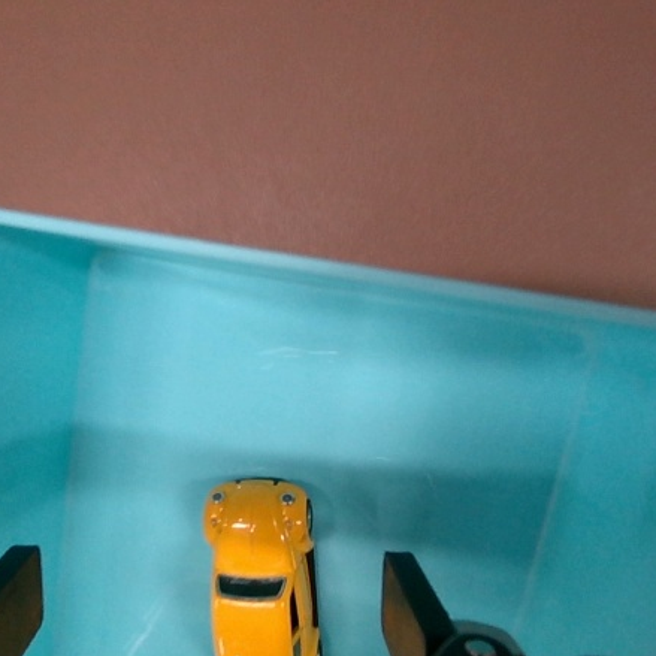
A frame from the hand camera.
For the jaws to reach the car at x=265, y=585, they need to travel 16 mm right, 32 mm down and 65 mm forward.
